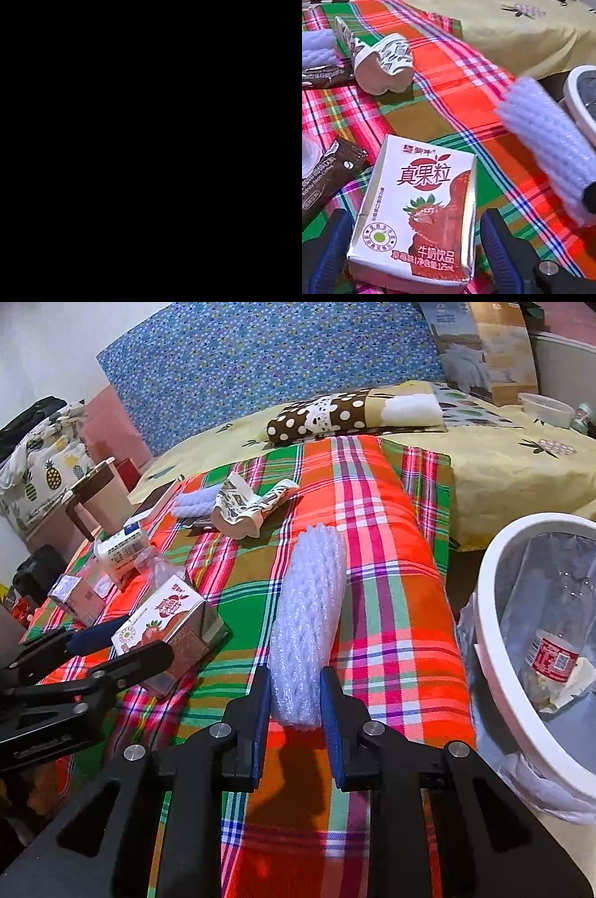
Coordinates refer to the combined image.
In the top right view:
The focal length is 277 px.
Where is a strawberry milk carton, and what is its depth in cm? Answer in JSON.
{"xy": [421, 210], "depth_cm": 11.9}
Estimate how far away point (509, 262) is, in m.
0.082
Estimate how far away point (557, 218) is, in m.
0.161
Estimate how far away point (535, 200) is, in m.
0.171
